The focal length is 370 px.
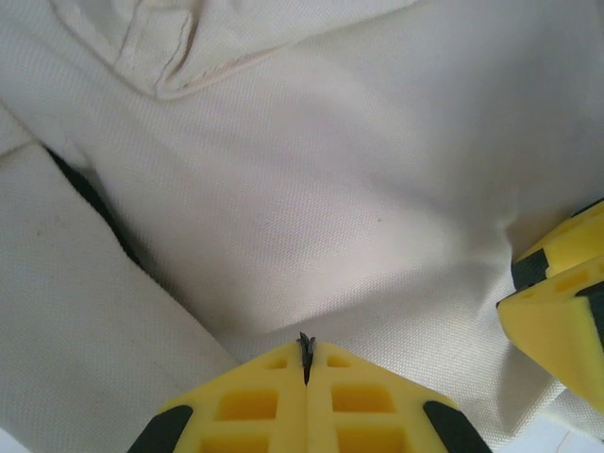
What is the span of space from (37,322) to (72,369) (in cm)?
1.5

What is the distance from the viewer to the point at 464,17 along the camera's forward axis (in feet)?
0.49

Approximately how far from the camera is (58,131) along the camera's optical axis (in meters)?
0.10

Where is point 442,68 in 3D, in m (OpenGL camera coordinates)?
(0.056, 0.063, -0.148)

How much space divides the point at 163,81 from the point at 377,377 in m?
0.10

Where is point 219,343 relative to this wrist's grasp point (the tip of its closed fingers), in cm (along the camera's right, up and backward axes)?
(-2.8, -0.3, -2.5)

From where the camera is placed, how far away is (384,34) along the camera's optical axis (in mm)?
135

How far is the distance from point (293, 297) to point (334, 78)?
7.6 centimetres

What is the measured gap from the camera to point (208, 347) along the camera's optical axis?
112mm

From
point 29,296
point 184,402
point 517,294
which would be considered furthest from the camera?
point 517,294

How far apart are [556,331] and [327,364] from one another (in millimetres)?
73

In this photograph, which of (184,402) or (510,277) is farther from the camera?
(510,277)

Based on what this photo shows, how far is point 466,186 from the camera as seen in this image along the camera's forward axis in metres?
0.15

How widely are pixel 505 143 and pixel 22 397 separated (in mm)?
195

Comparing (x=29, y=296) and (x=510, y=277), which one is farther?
(x=510, y=277)

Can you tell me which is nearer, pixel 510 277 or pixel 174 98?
pixel 174 98

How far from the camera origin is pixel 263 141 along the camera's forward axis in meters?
0.12

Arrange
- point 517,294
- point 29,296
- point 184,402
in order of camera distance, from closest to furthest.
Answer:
point 184,402 → point 29,296 → point 517,294

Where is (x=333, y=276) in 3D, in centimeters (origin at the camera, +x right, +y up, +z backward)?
(1.1, -1.9, -13.3)

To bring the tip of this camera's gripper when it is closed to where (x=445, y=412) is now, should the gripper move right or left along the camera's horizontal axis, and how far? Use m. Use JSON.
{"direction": "right", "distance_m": 0.022}

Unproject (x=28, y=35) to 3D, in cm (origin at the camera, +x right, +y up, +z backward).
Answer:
(-7.1, 4.9, -9.6)

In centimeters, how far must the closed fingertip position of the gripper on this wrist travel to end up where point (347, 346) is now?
4.0

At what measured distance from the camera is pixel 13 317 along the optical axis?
9.5 cm

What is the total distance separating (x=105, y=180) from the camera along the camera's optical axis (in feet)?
0.34

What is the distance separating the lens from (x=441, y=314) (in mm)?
143

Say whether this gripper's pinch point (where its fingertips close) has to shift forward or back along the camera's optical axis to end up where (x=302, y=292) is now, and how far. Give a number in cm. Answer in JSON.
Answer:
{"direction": "forward", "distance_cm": 3.6}

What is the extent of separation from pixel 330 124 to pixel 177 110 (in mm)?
49
